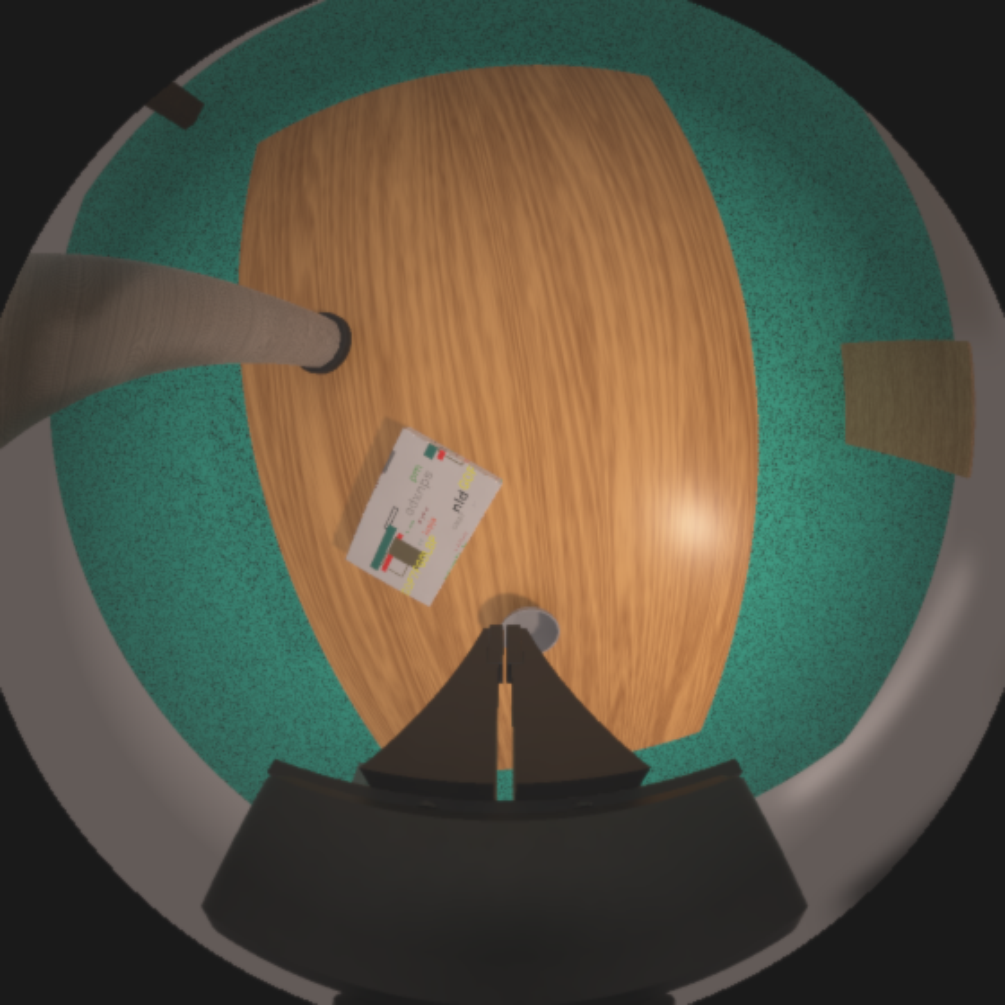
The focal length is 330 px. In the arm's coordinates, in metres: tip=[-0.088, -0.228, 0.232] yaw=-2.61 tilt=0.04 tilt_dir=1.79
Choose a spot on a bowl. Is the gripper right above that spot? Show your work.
Bowl: at (535, 625)
Spot straight below the gripper: (507, 480)
Gap right in the image ≈ 0.046 m
Gap up in the image ≈ -0.232 m
Image right, in the arm's axes = (cos(yaw), sin(yaw)) = (cos(-2.61), sin(-2.61)) = (-0.862, -0.507)
Image up, in the arm's axes = (-sin(yaw), cos(yaw)) = (0.507, -0.862)
Move = gap right × image right + gap up × image up = 0.046 × (-0.862, -0.507) + (-0.232) × (0.507, -0.862) = (-0.157, 0.177) m
Target = tip + move = (-0.088, -0.228) + (-0.157, 0.177) = (-0.245, -0.051) m
Distance to move = √((-0.157)² + 0.177²) = 0.237 m
Lined up (within 0.02 m)? 0.237 ≥ 0.02, so no
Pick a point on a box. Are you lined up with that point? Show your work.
Box: at (420, 515)
Spot straight below the gripper: (507, 480)
Gap right in the image ≈ -0.114 m
Gap up in the image ≈ -0.040 m
Image right, in the arm's axes = (cos(yaw), sin(yaw)) = (cos(-2.61), sin(-2.61)) = (-0.862, -0.507)
Image up, in the arm's axes = (-sin(yaw), cos(yaw)) = (0.507, -0.862)
Move = gap right × image right + gap up × image up = -0.114 × (-0.862, -0.507) + (-0.040) × (0.507, -0.862) = (0.078, 0.092) m
Target = tip + move = (-0.088, -0.228) + (0.078, 0.092) = (-0.010, -0.136) m
Distance to move = √(0.078² + 0.092²) = 0.121 m
Lined up (within 0.02 m)? 0.121 ≥ 0.02, so no
